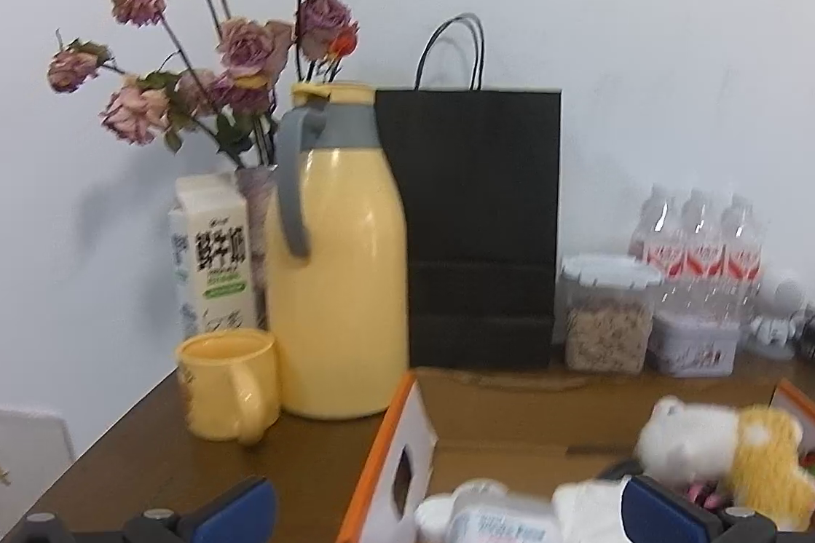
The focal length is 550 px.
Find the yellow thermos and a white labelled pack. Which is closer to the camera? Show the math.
Yellow thermos: pixel (338, 268), depth ≈ 47.5 cm
White labelled pack: pixel (505, 534), depth ≈ 27.7 cm
Compare the depths: 27.7 < 47.5
Closer: white labelled pack
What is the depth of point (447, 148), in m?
0.590
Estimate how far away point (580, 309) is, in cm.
62.6
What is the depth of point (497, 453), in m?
0.454
